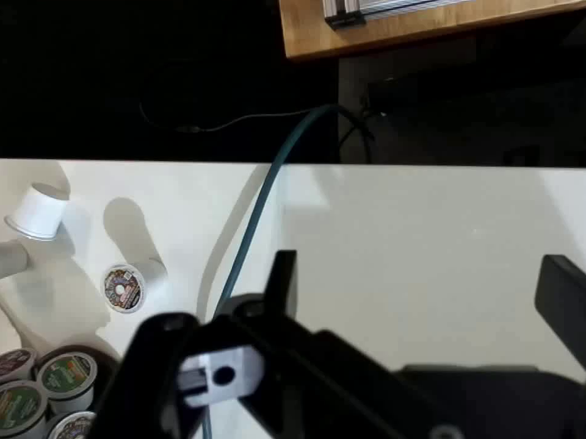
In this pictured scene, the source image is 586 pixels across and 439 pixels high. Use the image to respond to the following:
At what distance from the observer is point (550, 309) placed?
5.63 inches

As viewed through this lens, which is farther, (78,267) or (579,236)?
(78,267)

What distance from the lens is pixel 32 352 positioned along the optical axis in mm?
453

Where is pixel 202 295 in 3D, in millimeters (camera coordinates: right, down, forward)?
(-89, 76, 455)

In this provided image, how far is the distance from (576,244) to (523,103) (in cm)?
88.1

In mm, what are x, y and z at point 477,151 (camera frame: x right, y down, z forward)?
(482, -179, 1136)

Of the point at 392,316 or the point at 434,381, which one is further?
the point at 392,316

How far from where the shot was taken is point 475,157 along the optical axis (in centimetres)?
113.9

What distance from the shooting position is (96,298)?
49.4 cm

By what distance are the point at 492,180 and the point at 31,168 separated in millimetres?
462

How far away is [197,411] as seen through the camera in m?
0.108

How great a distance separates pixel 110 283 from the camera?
431mm

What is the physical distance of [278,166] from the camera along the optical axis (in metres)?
0.409

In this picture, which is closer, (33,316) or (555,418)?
(555,418)

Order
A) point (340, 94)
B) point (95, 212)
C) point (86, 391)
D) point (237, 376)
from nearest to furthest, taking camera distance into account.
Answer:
point (237, 376)
point (86, 391)
point (95, 212)
point (340, 94)

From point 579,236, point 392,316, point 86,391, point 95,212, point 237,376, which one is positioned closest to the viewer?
point 237,376

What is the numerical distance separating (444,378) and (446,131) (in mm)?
1159

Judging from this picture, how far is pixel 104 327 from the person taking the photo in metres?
0.495

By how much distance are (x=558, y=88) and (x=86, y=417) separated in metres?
1.169

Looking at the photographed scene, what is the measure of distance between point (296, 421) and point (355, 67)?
4.035ft

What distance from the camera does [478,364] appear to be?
0.378 metres

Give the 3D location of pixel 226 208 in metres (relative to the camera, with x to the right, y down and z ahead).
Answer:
(-0.063, -0.011, 0.436)

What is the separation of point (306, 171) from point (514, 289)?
207mm
